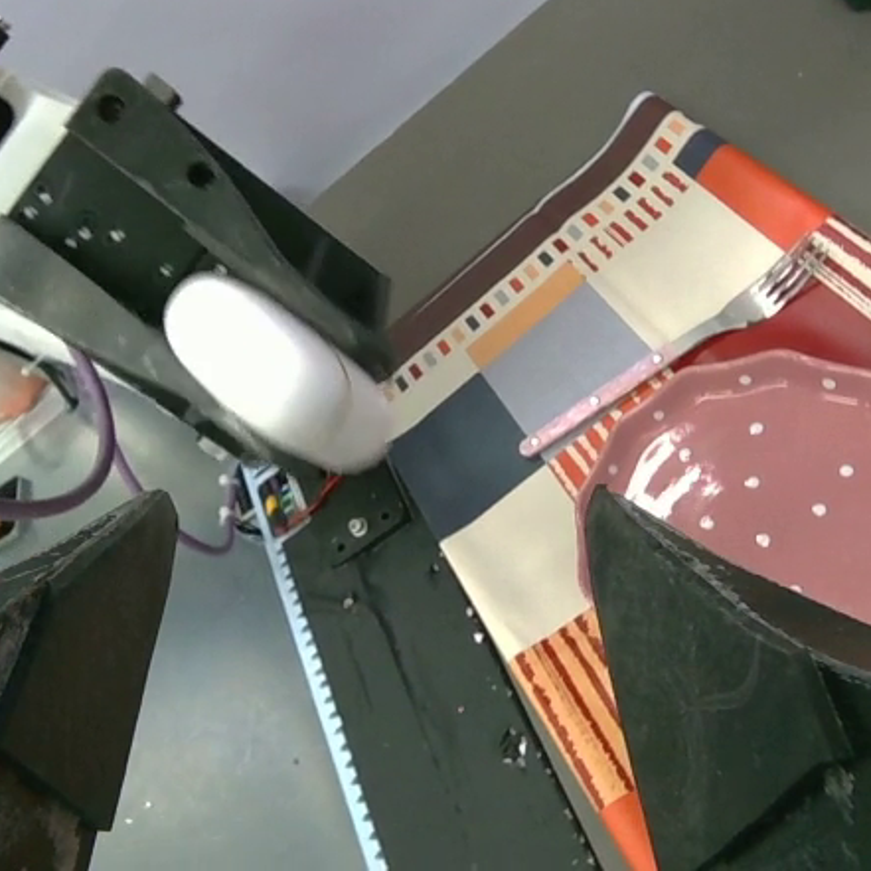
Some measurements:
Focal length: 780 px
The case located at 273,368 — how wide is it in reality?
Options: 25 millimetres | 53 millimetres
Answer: 25 millimetres
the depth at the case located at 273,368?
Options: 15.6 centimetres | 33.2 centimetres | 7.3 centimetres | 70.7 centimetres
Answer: 15.6 centimetres
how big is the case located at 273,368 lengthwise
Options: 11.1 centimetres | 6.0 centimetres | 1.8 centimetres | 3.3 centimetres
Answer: 6.0 centimetres
